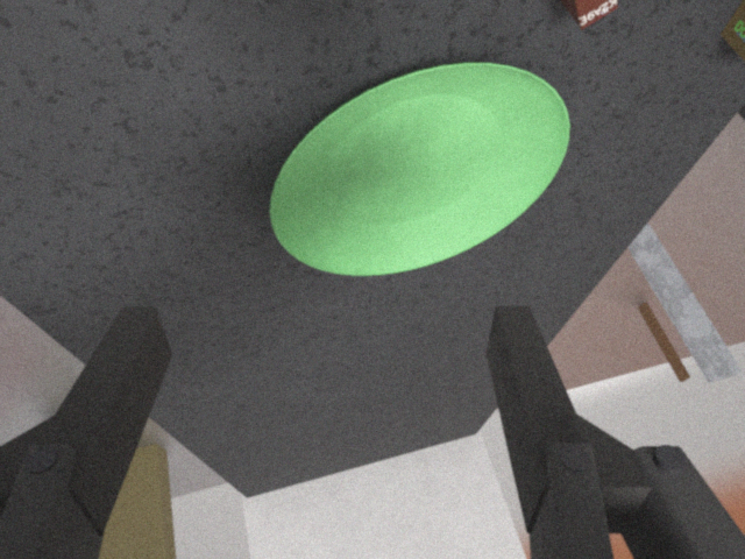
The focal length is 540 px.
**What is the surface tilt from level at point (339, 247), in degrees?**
28

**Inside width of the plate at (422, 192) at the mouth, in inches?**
8.3

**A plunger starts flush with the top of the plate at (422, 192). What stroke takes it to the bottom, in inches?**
0.9

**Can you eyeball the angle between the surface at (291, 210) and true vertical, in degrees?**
61

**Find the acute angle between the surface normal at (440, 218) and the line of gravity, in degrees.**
22

